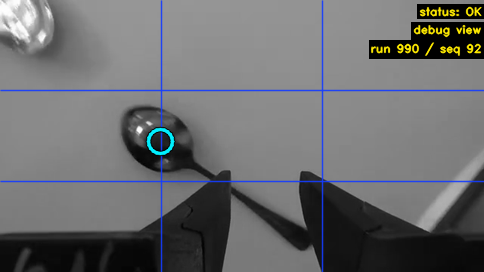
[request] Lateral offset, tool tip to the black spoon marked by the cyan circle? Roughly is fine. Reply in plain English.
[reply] The horizontal offset in the image from the tool tip to the black spoon marked by the cyan circle is 7 cm left.
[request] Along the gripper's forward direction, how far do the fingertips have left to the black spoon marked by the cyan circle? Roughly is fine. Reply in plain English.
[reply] Along the tool axis, the black spoon marked by the cyan circle sits beyond the tool tip by 6 cm.
